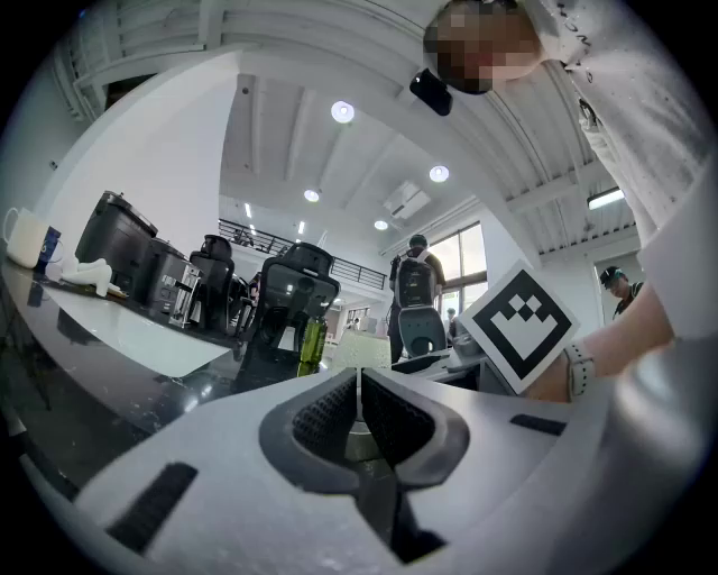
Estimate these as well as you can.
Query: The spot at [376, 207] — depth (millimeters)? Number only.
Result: 5686
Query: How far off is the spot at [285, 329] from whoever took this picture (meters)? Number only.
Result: 0.966
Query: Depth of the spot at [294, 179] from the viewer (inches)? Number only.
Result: 197.9
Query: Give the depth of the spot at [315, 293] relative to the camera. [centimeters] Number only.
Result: 103.3
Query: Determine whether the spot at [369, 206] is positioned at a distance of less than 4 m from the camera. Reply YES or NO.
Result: NO
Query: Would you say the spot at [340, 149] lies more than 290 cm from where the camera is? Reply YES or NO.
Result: YES
